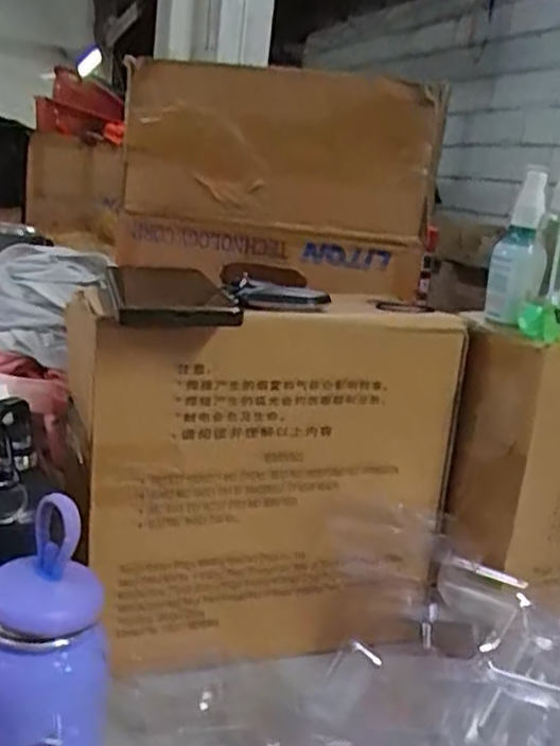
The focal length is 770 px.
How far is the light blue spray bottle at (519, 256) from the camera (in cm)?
58.7
